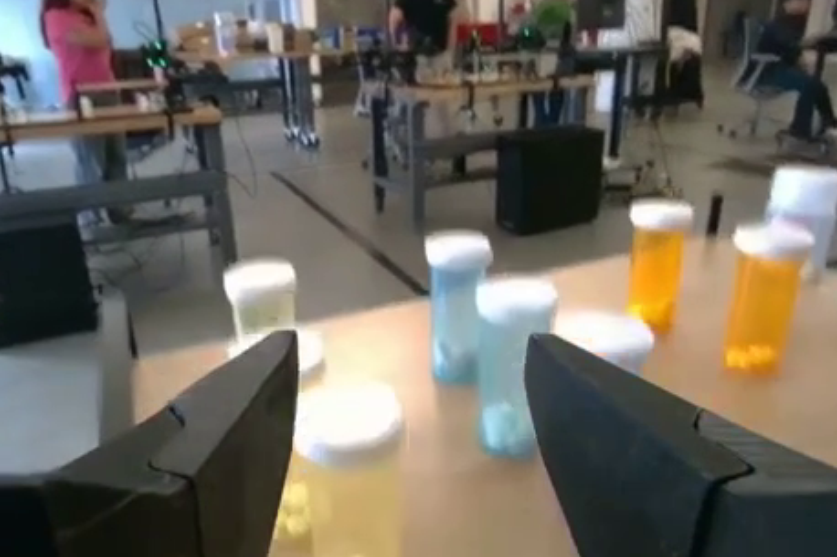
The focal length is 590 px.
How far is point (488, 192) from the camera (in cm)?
401.3
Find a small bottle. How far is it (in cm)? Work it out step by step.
Location: (773, 243)
Edge pixels: (762, 373), (775, 224)
Span in the image = sqrt((775 - 762)**2 + (373 - 224)**2) = 150 px
Physical span ~ 6.6 cm
Depth = focal length * physical span / span in the image = 590 * 6.6 / 150 = 26.0 cm
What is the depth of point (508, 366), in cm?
20.8
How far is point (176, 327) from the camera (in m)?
2.376
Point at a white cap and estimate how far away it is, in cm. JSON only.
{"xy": [655, 214], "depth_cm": 28.2}
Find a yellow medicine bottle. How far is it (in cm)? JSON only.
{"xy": [351, 428], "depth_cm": 14.4}
